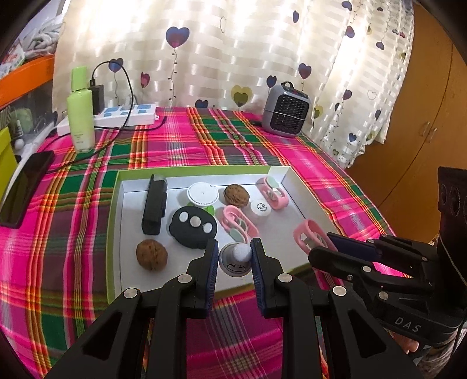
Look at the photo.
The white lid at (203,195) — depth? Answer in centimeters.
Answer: The white lid at (203,195) is at a depth of 18.4 cm.
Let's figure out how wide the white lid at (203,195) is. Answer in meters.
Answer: Measured across, the white lid at (203,195) comes to 0.033 m.
